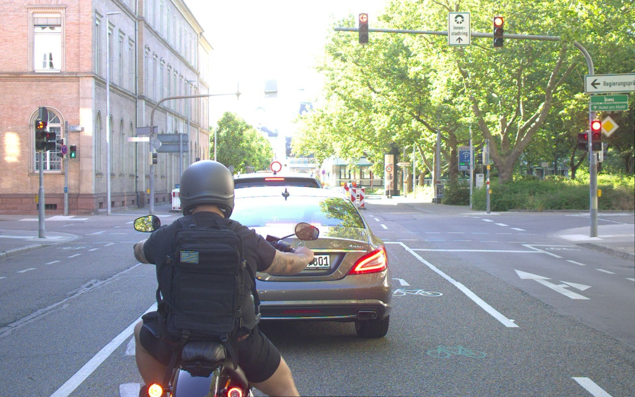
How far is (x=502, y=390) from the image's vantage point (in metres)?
8.31

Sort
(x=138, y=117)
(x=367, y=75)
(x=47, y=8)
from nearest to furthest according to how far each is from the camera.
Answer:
(x=47, y=8), (x=138, y=117), (x=367, y=75)

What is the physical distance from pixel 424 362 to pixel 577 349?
170 centimetres

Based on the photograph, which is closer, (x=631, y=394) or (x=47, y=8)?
(x=631, y=394)

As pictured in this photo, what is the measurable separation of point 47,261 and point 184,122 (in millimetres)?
52216

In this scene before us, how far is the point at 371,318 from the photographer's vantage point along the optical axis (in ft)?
31.9

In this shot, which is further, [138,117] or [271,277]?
[138,117]

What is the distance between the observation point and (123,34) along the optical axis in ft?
176

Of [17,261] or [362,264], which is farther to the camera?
[17,261]

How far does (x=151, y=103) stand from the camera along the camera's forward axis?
6068cm

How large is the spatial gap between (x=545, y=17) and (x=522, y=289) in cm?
3434

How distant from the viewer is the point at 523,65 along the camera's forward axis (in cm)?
5014

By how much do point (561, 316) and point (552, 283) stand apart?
443cm

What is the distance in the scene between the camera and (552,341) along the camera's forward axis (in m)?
10.8

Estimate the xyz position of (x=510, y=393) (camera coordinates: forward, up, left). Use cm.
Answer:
(814, -142, -140)

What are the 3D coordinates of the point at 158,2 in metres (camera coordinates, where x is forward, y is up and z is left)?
(63.34, 10.65, 8.75)

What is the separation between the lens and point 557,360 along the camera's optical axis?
9750 mm

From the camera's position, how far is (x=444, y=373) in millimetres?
8892

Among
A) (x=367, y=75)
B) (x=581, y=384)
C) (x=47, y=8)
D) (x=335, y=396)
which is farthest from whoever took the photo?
(x=367, y=75)

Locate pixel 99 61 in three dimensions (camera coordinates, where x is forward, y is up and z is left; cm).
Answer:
(4825, 562, 919)

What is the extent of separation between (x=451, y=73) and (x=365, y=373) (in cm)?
4994

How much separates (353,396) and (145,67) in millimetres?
53705

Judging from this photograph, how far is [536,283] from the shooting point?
17.2 meters
